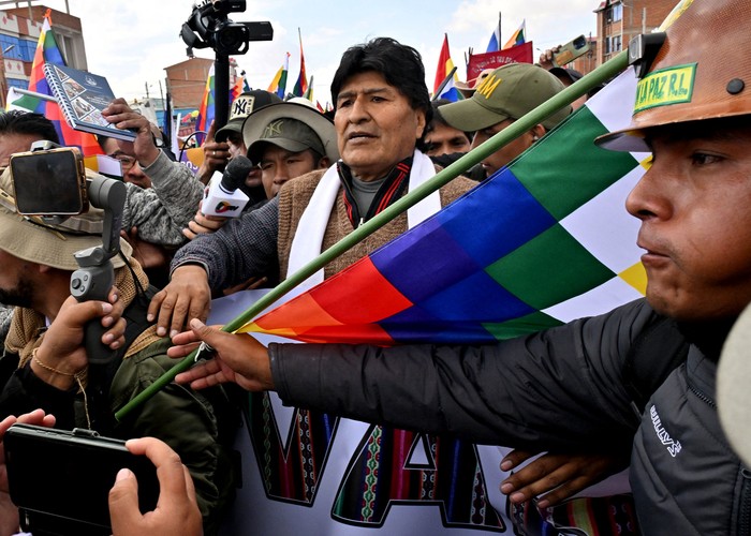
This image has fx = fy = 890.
Tell me the distance between the camera and the green camouflage cap at (506, 98).
[A] 919 mm
[B] 1349 mm
[C] 627 mm
[D] 1980 mm

D

In terms of distance from the camera, by what margin does the dark jacket sleeve at (482, 384) exceed the spot at pixel (692, 262)?
[A] 467 mm
[B] 232 mm
[C] 1882 mm
[D] 937 mm

B

How far is the green camouflage cap at (506, 98) from the dark jacket sleeve at (482, 384)?
[A] 1026 mm
[B] 1622 mm
[C] 2564 mm
[D] 4053 mm

A

Say the depth of the smartphone at (70, 477).
[A] 309 mm
[B] 1757 mm
[C] 984 mm
[D] 551 mm

C

distance camera the spot at pixel (65, 190)
[A] 1034 mm
[B] 2137 mm

A

Who is nearer to the camera, the spot at pixel (418, 391) or the spot at pixel (749, 218)?
[A] the spot at pixel (749, 218)
[B] the spot at pixel (418, 391)

A

